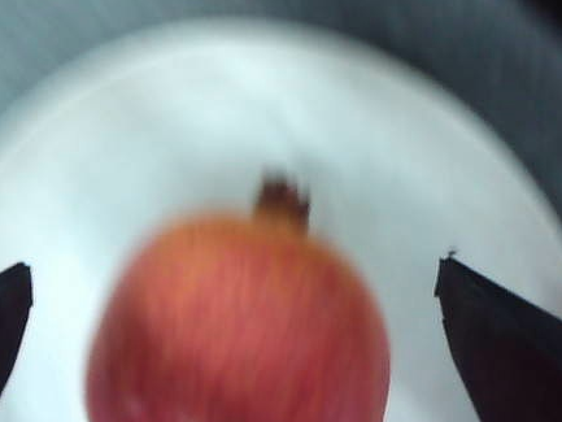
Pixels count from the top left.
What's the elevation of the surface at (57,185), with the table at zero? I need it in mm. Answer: 0
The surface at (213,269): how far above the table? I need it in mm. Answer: 49
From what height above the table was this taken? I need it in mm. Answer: 192
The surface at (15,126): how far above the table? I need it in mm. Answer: 0
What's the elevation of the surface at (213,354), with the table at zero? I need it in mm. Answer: 56
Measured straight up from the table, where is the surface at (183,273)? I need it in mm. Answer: 49
